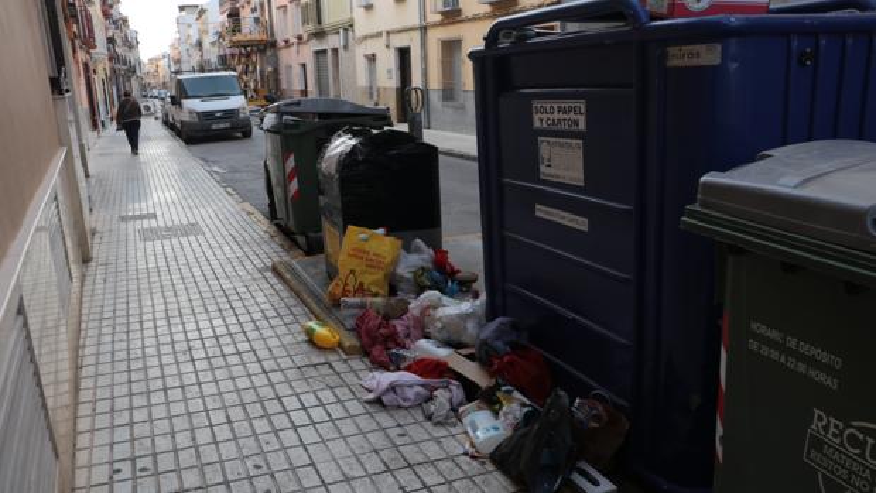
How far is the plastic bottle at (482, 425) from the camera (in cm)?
362.3
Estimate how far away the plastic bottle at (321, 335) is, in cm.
505.5
